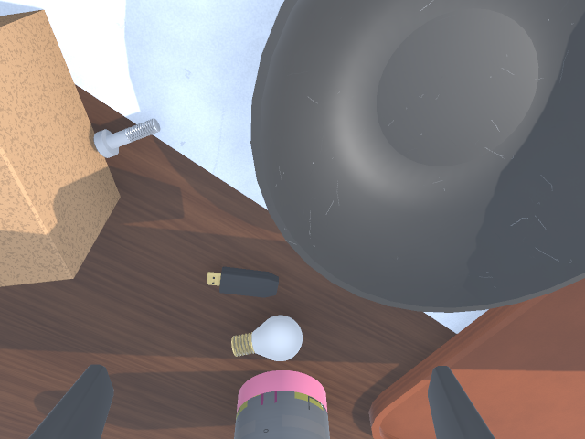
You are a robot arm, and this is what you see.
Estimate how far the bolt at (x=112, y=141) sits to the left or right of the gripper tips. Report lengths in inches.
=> left by 2.7 inches
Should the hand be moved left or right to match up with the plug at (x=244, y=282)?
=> left
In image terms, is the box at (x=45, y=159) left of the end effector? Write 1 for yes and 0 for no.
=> 1
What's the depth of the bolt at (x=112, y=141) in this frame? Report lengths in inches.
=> approx. 7.3 inches
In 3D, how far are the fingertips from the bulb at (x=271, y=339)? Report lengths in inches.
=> approx. 3.7 inches
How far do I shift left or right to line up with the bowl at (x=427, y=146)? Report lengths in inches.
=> right by 2.6 inches
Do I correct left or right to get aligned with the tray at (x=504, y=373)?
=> right
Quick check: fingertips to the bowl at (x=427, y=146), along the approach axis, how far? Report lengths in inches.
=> approx. 3.4 inches
